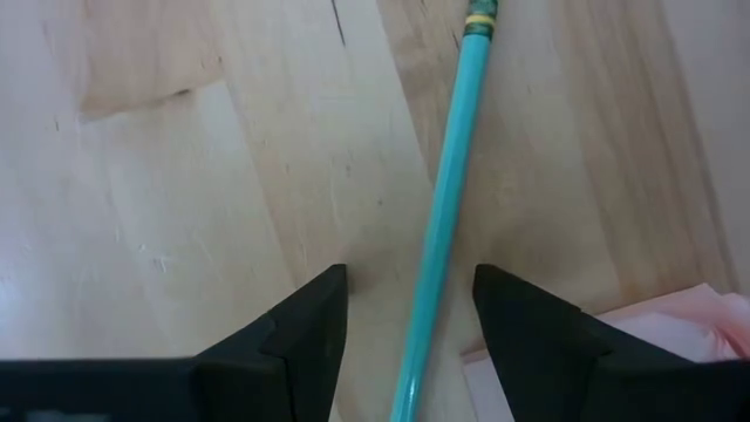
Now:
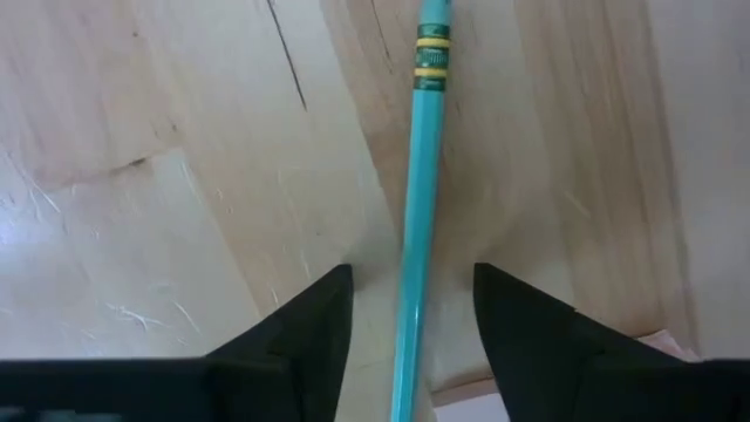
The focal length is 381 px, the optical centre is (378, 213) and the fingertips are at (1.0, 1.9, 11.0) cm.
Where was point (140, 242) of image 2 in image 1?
[171, 175]
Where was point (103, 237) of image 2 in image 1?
[137, 169]
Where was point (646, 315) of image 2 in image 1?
[683, 268]
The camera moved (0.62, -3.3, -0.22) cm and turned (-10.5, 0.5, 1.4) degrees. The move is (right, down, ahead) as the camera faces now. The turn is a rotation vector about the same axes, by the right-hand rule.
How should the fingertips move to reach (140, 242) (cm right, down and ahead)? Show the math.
Same point in image 1: (171, 175)
Lens distortion: small
Corrected for the turn = (171, 175) rotated by (10.5, -0.5, -1.4) degrees = (158, 107)
Disparity in y = 107 - 242 = -135 px
Pixels from centre = 107 - 213 = -106 px
Depth = (focal length * move down - pixels from centre * move ahead) / disparity = (381 * (-3.3) - (-106) * (-0.22)) / (-135) = (-1257.3 - 23.32) / (-135) = -1280.62 / (-135) = 9.5 cm
Right of the camera = (x - centre x) * depth / focal length = (140 - 378) * 9.5 / 381 = -5.9 cm
Down from the camera = (y - centre y) * depth / focal length = (242 - 213) * 9.5 / 381 = 0.7 cm
From the fingertips = (right, down, depth) - fingertips = (-5.9, 0.7, 9.5) - (1.0, 1.9, 11.0) = (-6.9, -1.2, -1.5) cm
Between the fingers? no
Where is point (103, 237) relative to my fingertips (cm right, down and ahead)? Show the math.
Same point in image 1: (137, 169)
Lens distortion: small
Corrected for the turn = (137, 169) rotated by (10.5, -0.5, -1.4) degrees = (121, 102)
Disparity in y = 102 - 237 = -135 px
Pixels from centre = 102 - 213 = -111 px
Depth = (focal length * move down - pixels from centre * move ahead) / disparity = (381 * (-3.3) - (-111) * (-0.22)) / (-135) = (-1257.3 - 24.42) / (-135) = -1281.72 / (-135) = 9.5 cm
Right of the camera = (x - centre x) * depth / focal length = (103 - 378) * 9.5 / 381 = -6.9 cm
Down from the camera = (y - centre y) * depth / focal length = (237 - 213) * 9.5 / 381 = 0.6 cm
From the fingertips = (right, down, depth) - fingertips = (-6.9, 0.6, 9.5) - (1.0, 1.9, 11.0) = (-7.9, -1.3, -1.5) cm
Between the fingers? no
